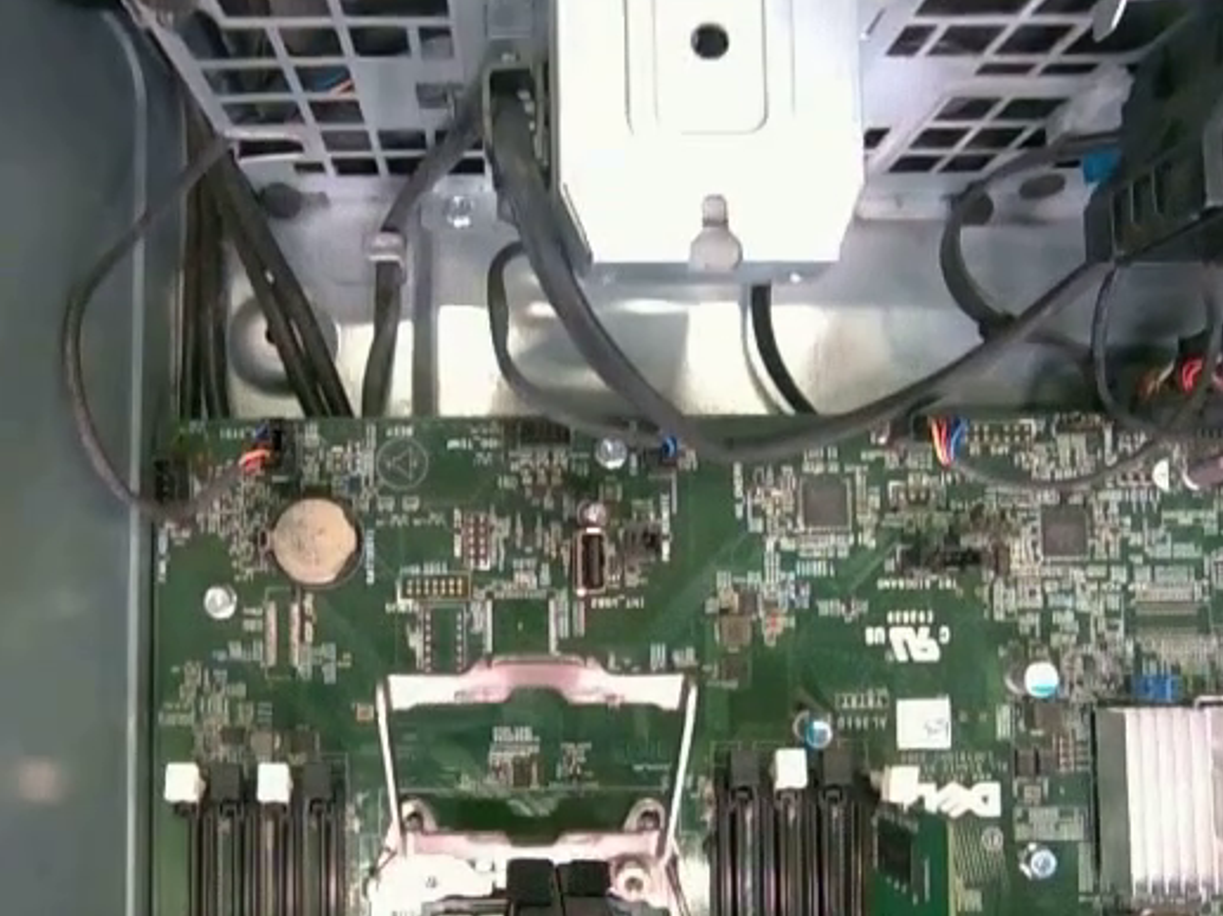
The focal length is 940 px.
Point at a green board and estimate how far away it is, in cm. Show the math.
Position in the image: (855, 588)
Endpoints: (156, 726), (1093, 743)
Span in the image = √((1093 - 156)² + (743 - 726)²) = 937 px
Physical span ≈ 22.4 cm
Distance = focal length × physical span / span in the image = 940 × 22.4 / 937 = 22.5 cm
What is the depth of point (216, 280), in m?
0.24
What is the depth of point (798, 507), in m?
0.23
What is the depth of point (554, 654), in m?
0.22
